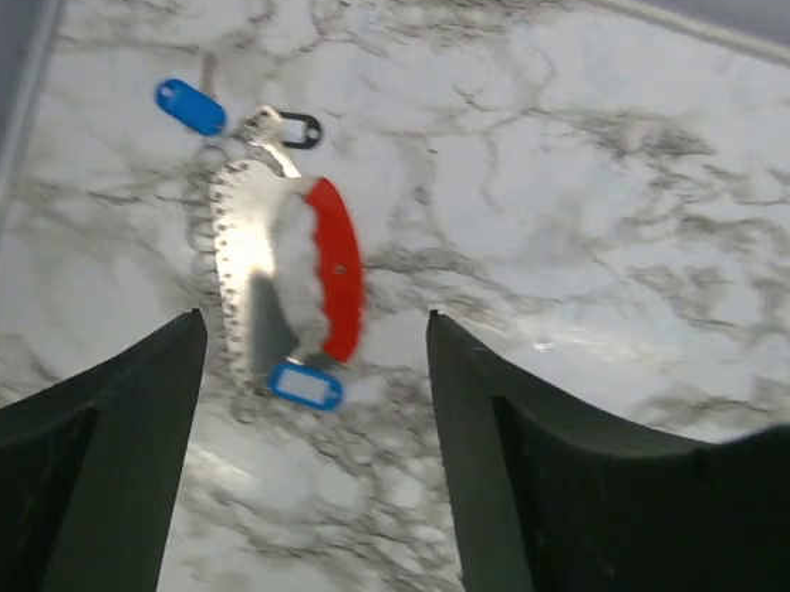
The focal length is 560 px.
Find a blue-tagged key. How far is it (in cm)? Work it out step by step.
Location: (179, 98)
Opposite edges: (157, 87), (224, 127)
Size in the image = √((224 - 157)² + (127 - 87)²) = 78 px
Actual size ≈ 4.9 cm
Distance = focal length × actual size / size in the image = 560 × 4.9 / 78 = 35.2 cm
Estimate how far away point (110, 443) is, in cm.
8.9
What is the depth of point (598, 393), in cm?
36.8
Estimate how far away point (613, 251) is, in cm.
36.9
